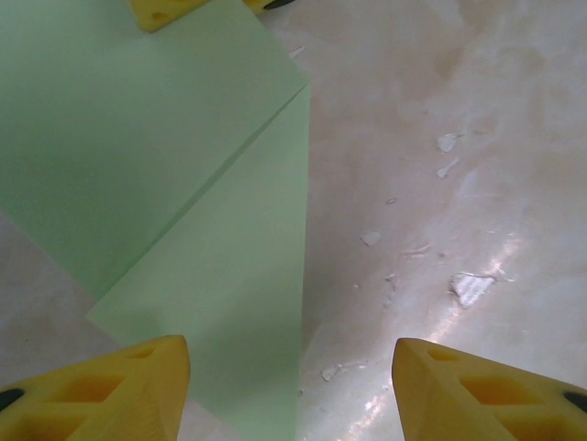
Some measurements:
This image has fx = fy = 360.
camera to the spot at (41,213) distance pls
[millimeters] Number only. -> 108
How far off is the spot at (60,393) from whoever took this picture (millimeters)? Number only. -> 67
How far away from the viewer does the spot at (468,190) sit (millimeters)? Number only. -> 140
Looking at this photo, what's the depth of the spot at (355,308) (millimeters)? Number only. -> 141
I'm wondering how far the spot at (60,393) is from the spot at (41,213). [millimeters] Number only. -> 63
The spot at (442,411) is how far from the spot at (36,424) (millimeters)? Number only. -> 72
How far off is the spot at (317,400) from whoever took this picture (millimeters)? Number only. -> 140
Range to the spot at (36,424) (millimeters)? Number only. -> 60
